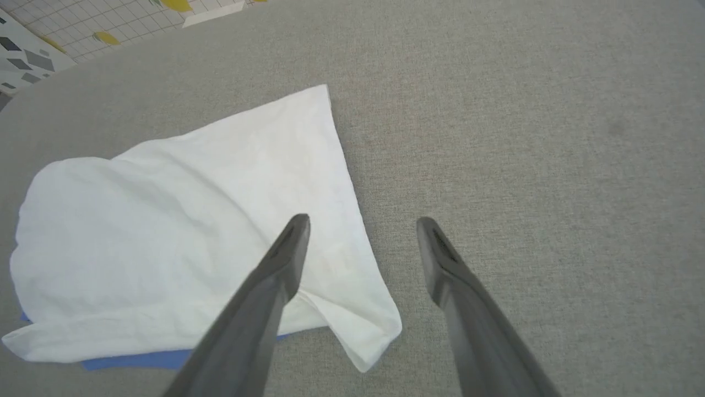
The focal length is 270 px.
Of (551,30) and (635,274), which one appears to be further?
(551,30)

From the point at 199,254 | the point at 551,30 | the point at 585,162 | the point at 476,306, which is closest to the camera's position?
the point at 476,306

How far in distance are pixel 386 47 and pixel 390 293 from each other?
224 millimetres

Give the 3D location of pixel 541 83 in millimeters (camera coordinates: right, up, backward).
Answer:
(152, 92, -213)

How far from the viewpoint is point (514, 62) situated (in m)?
0.225

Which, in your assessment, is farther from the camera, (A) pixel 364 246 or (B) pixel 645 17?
(B) pixel 645 17

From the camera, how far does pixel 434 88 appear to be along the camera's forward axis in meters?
0.229

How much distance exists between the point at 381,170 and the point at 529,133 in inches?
4.41

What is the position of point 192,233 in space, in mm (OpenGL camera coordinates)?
(-129, -29, -218)

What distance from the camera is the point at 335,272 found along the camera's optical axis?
17.1 cm

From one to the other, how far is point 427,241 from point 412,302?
0.322 ft

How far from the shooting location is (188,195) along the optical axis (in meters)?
0.222

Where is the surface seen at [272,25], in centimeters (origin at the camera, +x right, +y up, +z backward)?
(-9.4, 20.5, -31.7)

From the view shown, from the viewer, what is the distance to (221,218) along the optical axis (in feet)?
0.689

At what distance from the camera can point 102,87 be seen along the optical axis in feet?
1.194

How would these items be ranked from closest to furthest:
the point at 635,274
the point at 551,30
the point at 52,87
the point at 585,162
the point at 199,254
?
the point at 635,274 < the point at 585,162 < the point at 199,254 < the point at 551,30 < the point at 52,87

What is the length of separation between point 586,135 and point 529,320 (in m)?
0.138

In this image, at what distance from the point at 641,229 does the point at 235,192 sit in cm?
27.7

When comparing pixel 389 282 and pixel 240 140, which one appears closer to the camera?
pixel 389 282

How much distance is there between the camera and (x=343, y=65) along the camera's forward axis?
10.25 inches

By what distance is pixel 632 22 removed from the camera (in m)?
0.226

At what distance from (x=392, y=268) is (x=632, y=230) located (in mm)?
153

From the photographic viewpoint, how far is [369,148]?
0.717 ft
